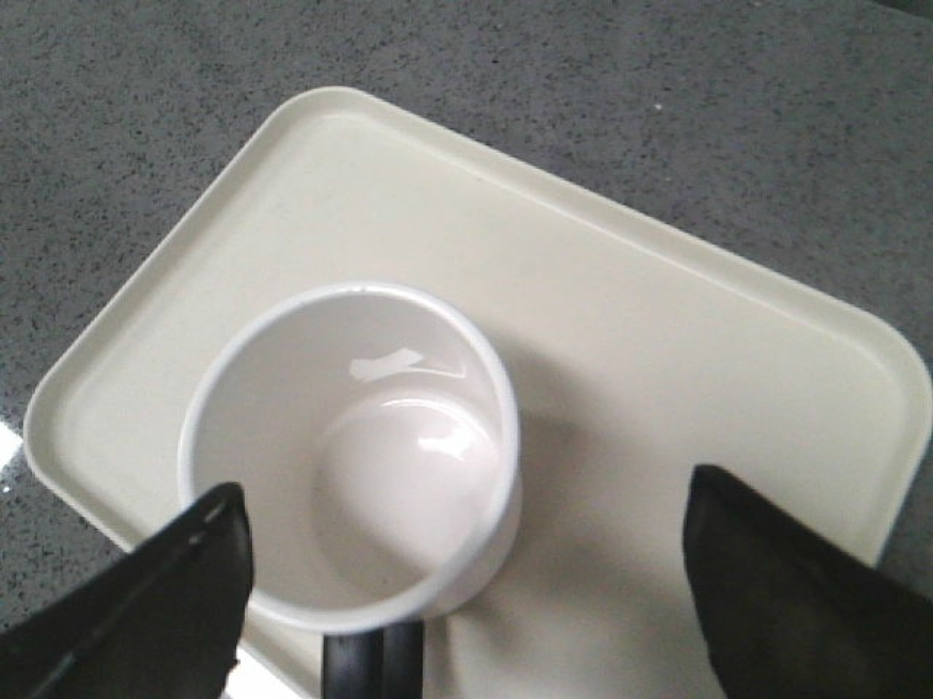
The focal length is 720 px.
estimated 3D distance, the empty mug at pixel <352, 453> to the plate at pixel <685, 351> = 5.4in
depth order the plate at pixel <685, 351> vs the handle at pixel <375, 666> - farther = the plate
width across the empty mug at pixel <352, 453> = 3.9in
